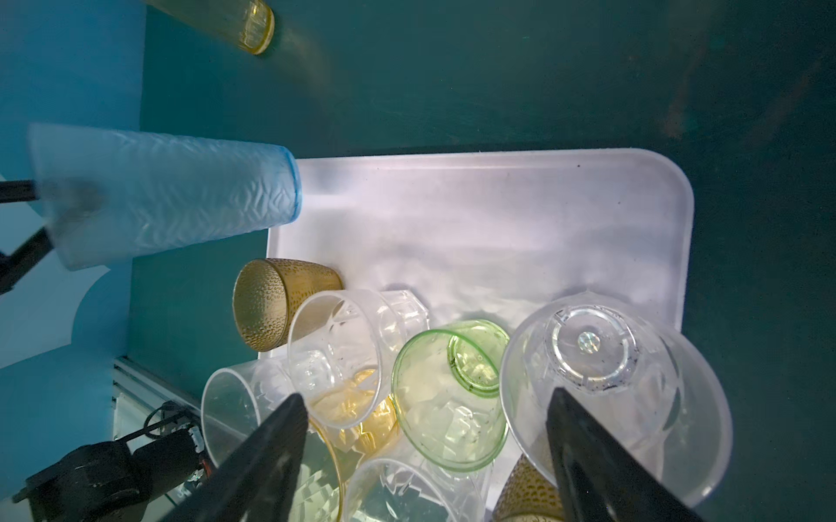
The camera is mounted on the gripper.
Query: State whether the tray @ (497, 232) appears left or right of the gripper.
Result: Pretty sure it's right.
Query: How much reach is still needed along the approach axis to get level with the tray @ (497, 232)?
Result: Roughly 150 mm ahead of the tips.
